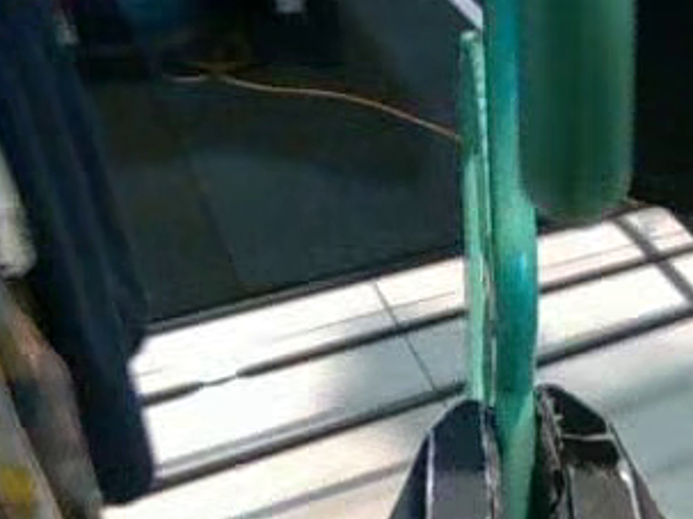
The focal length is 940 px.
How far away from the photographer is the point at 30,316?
1.491 ft

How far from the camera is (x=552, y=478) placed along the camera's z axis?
0.272 feet

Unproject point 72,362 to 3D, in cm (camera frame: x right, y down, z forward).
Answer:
(-13.8, 5.3, 48.8)

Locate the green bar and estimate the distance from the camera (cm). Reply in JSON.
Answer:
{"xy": [513, 389], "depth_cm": 8.3}

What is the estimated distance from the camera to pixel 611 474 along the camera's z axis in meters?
0.081

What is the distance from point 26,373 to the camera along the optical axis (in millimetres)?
443

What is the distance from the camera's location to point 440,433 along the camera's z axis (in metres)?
0.089

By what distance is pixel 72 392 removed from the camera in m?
0.481

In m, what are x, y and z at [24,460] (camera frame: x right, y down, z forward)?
(-0.150, 0.095, 0.450)

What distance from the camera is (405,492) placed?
0.087 meters

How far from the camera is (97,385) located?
1.655 feet
